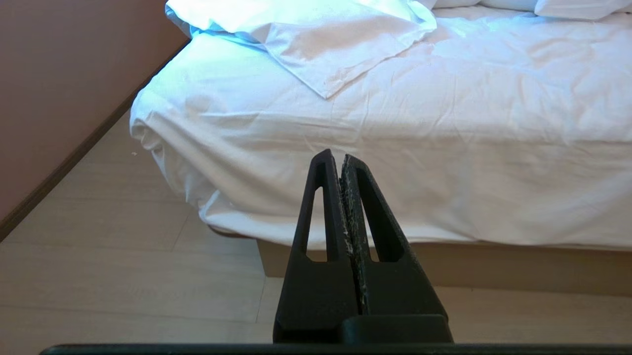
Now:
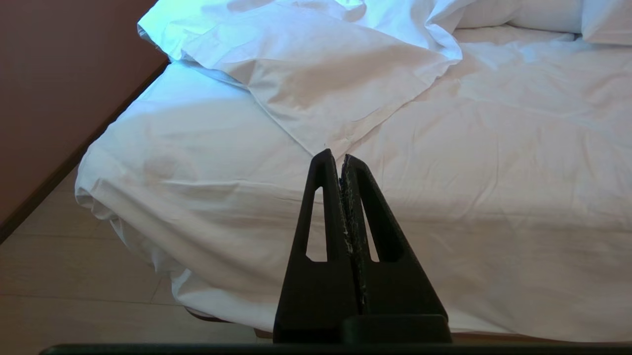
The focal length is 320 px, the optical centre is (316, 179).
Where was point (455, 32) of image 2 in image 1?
[434, 10]
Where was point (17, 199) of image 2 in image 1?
[50, 166]
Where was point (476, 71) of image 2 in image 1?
[448, 38]
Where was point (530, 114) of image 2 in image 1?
[484, 64]
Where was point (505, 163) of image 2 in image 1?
[460, 96]
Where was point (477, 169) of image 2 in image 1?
[438, 100]
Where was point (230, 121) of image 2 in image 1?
[251, 70]
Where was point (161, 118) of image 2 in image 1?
[196, 69]
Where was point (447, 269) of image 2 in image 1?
[418, 183]
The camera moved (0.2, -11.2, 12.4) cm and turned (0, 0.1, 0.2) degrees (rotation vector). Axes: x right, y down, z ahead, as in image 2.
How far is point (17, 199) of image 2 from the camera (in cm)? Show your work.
Same point in image 1: (50, 166)
Lens distortion: small
Corrected for the turn = (50, 166) rotated by (0, -0.1, -0.2) degrees = (49, 167)
Shift in x = 49 - 17 = 32 px
Pixels from centre = 49 - 316 = -267 px
Depth = (focal length * move right - pixels from centre * move ahead) / shift = (320 * 0.2 - (-267) * 12.4) / 32 = (64 - (-3310.8)) / 32 = 3374.8 / 32 = 105.5 cm
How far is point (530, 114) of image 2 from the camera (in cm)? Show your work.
Same point in image 1: (484, 64)
Lens distortion: small
Corrected for the turn = (484, 64) rotated by (0, -0.1, -0.2) degrees = (483, 64)
Shift in y = 64 - 114 = -50 px
Pixels from centre = 64 - 179 = -115 px
Depth = (focal length * move down - pixels from centre * move ahead) / shift = (320 * (-11.2) - (-115) * 12.4) / (-50) = (-3584 - (-1426)) / (-50) = -2158 / (-50) = 43.2 cm
